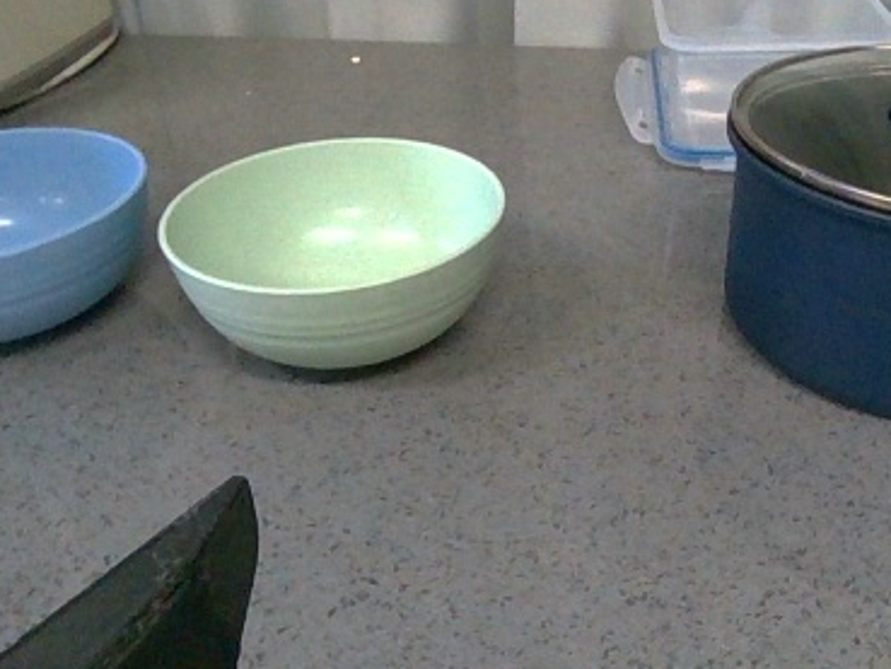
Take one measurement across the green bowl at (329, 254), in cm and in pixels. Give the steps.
Real size ≈ 11.9 cm
Edge pixels: (165, 253), (491, 253)
Size in pixels = 491 - 165 = 326 px
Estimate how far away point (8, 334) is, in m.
0.367
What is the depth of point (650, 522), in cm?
30.2
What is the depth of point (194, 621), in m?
0.084
